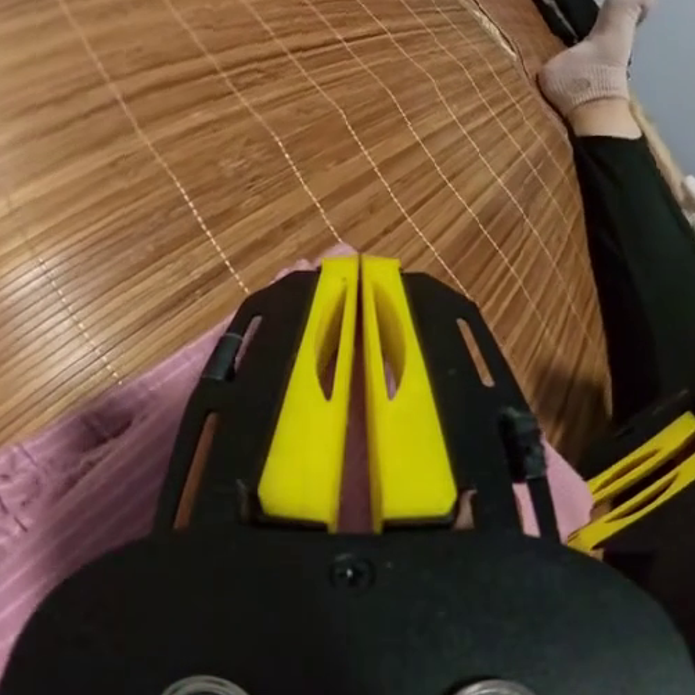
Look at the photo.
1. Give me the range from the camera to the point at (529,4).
562 mm
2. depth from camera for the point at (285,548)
56 mm
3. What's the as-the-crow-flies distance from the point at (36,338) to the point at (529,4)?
980 mm
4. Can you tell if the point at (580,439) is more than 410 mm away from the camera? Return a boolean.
false
